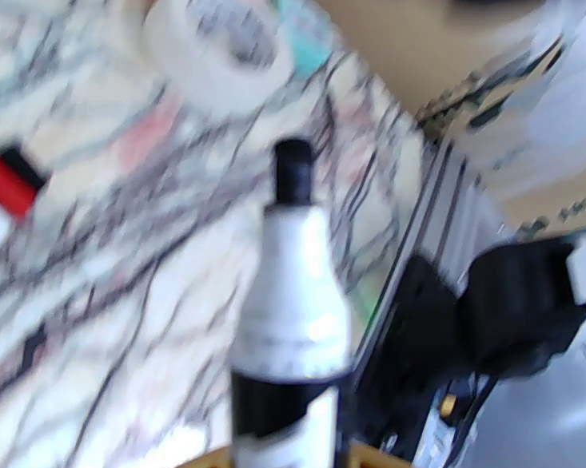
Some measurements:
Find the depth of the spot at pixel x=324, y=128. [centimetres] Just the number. 46.0
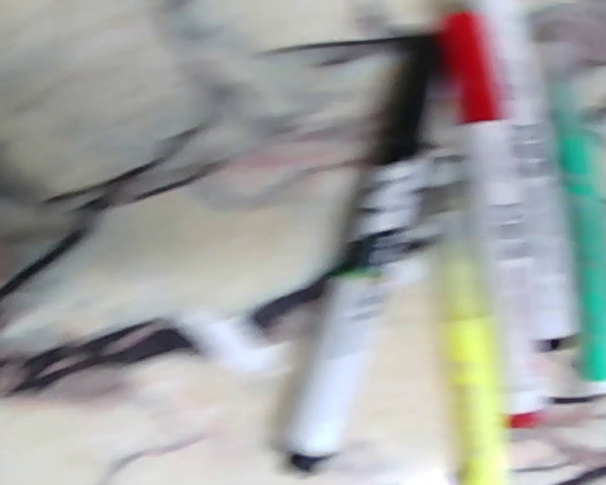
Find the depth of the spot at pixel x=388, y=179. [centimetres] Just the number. 19.6
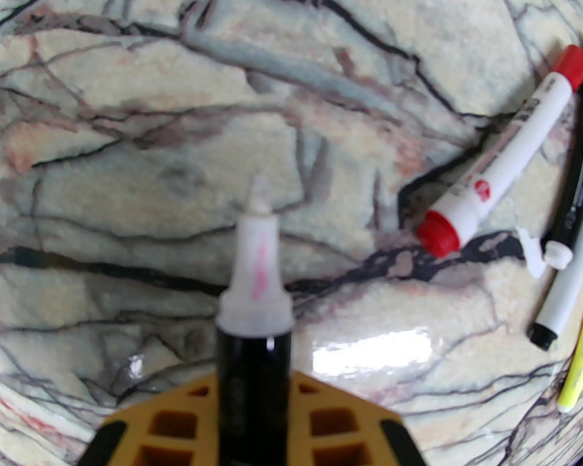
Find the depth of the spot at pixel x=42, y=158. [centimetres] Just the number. 8.6
